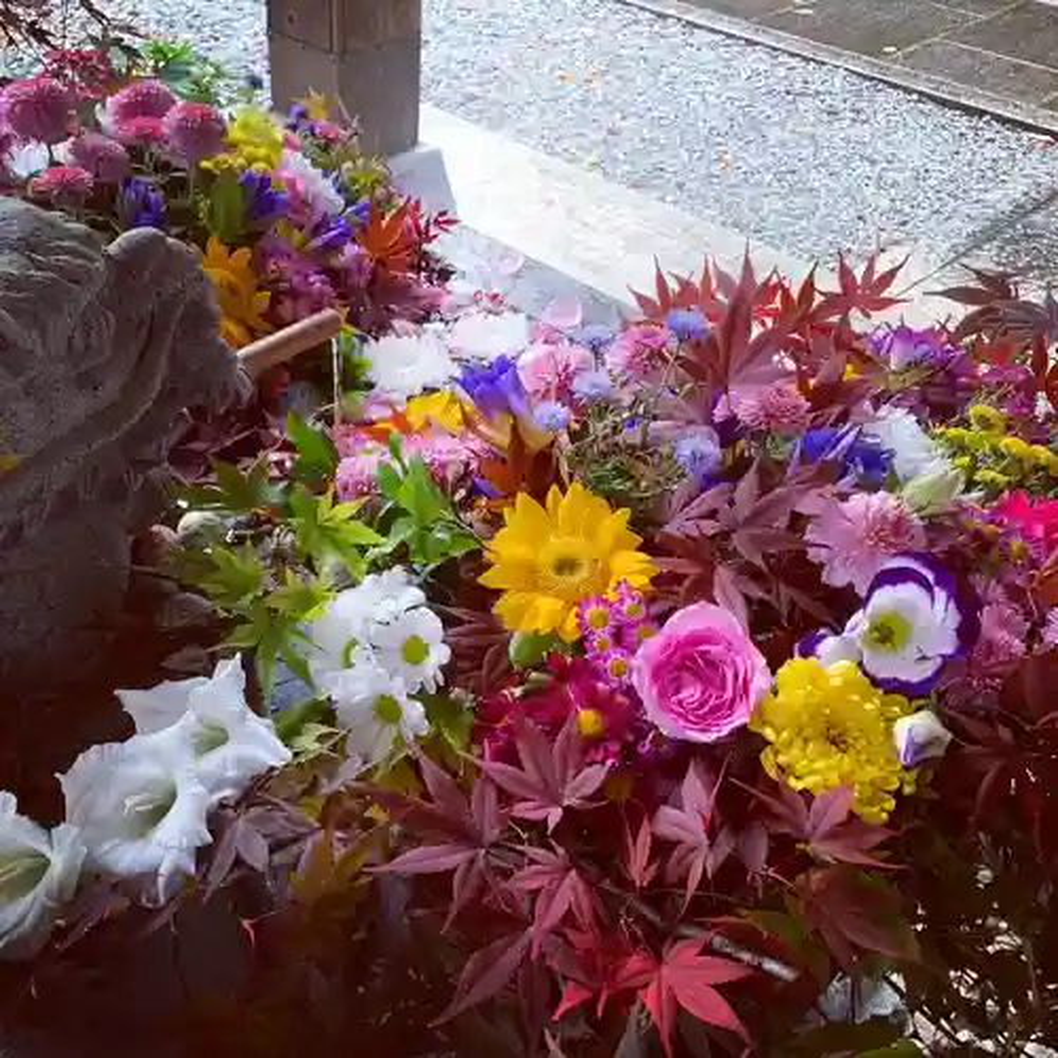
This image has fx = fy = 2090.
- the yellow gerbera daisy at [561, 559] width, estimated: 89 millimeters.
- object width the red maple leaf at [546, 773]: 62 millimeters.
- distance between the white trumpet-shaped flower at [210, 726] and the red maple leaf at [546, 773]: 191 millimeters.
